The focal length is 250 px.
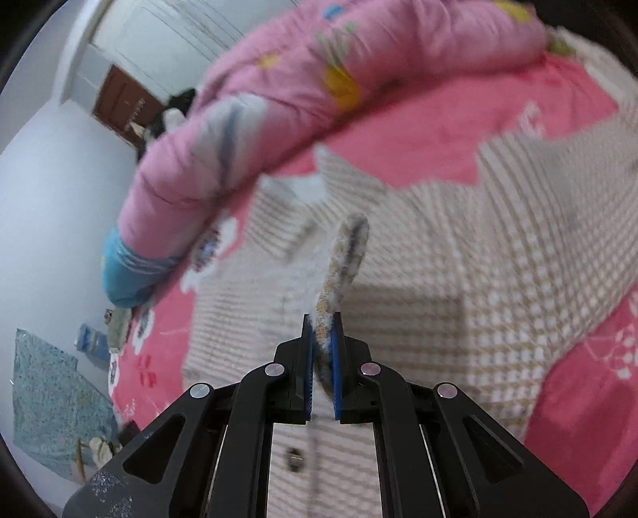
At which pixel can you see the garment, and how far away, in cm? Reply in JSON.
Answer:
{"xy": [478, 259], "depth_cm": 17.1}

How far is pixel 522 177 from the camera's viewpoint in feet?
0.526

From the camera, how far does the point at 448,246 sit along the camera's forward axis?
19.2 cm

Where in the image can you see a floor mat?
(52, 398)

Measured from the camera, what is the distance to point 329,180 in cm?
29.9

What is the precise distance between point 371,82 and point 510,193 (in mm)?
330

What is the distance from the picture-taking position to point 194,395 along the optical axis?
61mm

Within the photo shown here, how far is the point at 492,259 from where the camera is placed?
163mm

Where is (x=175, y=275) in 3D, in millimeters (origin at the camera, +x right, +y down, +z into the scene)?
(-424, 38, 596)

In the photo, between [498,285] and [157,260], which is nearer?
[498,285]

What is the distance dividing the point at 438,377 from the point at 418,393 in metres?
0.102

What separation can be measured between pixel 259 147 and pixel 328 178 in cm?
25.1

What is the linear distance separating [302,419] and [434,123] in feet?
1.201

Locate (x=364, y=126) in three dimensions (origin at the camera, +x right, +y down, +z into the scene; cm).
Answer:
(6.5, -23.0, 36.9)

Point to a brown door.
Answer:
[119, 104]

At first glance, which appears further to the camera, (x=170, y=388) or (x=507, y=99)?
(x=170, y=388)

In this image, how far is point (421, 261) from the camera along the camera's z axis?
20.2cm

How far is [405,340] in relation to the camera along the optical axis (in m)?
0.176

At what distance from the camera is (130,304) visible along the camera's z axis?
66.6cm

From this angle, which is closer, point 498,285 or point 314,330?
point 314,330
